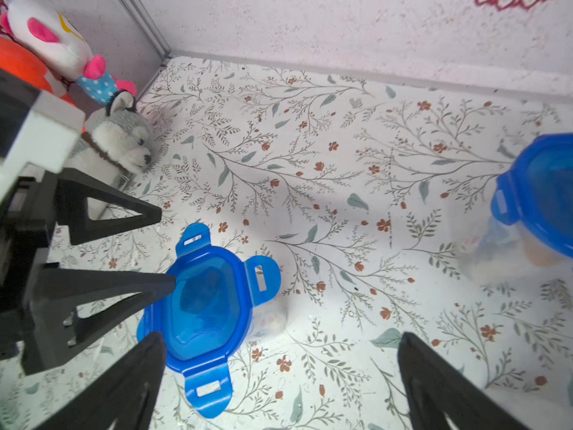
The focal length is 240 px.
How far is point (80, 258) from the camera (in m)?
0.442
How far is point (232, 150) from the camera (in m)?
0.444
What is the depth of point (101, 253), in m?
0.433
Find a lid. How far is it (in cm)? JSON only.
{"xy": [563, 189], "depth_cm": 16.7}
